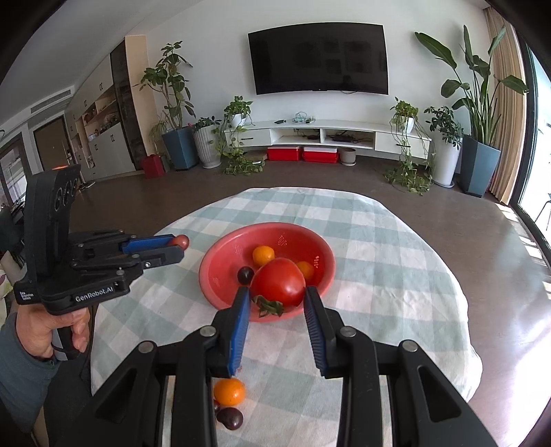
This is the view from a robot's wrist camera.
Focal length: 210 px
(1) Give me the depth of the red tomato at (280, 281). No need to be exact.
Solution: 11 cm.
